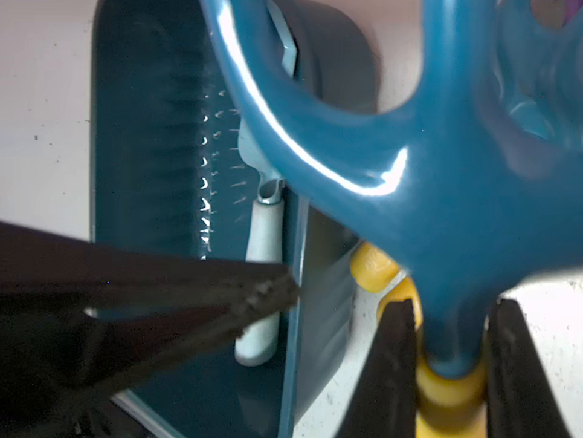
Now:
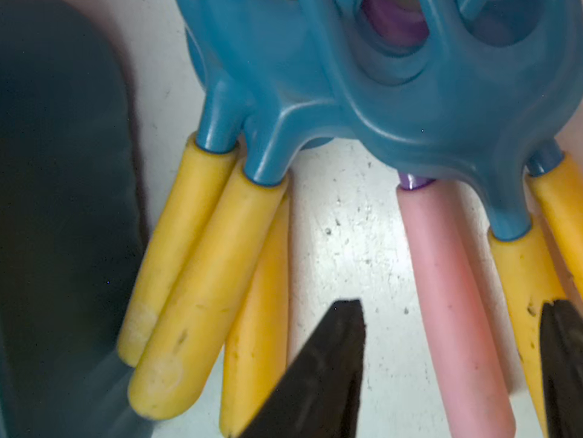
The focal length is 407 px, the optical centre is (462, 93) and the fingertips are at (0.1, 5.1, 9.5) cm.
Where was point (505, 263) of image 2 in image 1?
out of view
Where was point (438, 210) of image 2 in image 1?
out of view
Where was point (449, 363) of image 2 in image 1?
out of view
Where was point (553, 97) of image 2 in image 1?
out of view
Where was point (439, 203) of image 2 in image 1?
out of view
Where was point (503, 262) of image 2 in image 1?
out of view
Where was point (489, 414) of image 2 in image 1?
out of view
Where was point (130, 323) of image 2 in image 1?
[367, 256]
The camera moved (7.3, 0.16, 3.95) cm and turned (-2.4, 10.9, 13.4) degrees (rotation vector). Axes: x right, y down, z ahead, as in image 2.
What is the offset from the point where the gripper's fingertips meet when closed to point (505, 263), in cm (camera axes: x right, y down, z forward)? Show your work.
Match in image 1: out of view, so can't triangulate
Depth by eye ≈ 12.6 cm
Right of the camera ≈ 1.4 cm
Down from the camera ≈ 4.9 cm
From the fingertips = (right, down, depth) − fingertips = (1.4, 4.9, 12.6) − (0.1, 5.1, 9.5) = (1.3, -0.2, 3.1) cm
Would closing now pinch that exact spot? no
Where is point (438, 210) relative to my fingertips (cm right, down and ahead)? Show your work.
Match in image 1: out of view, so can't triangulate
Depth by eye ≈ 14.4 cm
Right of the camera ≈ -0.9 cm
Down from the camera ≈ 3.9 cm
From the fingertips = (right, down, depth) − fingertips = (-0.9, 3.9, 14.4) − (0.1, 5.1, 9.5) = (-1.0, -1.2, 4.9) cm
Would closing now pinch that exact spot? no
